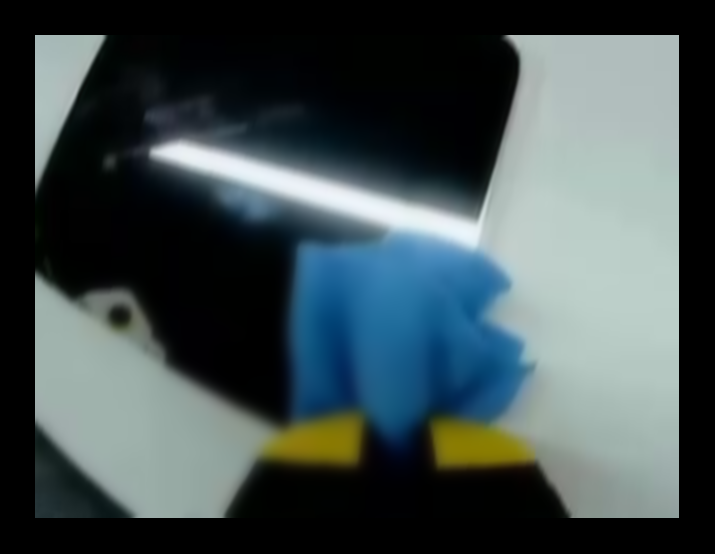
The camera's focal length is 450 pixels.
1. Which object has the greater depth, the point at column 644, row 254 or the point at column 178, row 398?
the point at column 178, row 398
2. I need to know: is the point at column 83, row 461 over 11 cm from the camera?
yes
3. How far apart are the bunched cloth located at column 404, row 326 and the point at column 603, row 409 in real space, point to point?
7.7 cm
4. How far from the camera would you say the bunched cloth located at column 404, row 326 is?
10.5 cm
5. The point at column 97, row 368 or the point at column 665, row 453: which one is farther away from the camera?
the point at column 97, row 368
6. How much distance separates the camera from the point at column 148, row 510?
16.8 cm
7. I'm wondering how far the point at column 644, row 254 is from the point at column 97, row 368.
22.8 cm
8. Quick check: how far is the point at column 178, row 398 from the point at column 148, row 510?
6.2 cm
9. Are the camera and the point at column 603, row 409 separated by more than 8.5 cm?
yes
